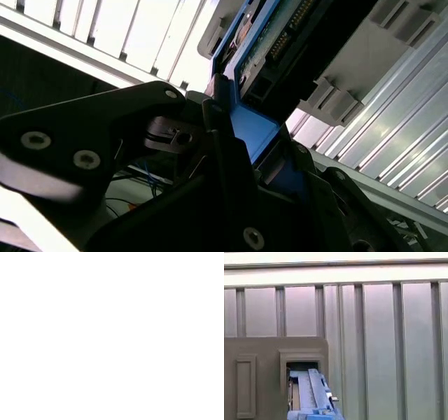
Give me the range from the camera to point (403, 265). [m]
0.352
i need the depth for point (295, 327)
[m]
0.337
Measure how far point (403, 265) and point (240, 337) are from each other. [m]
0.181
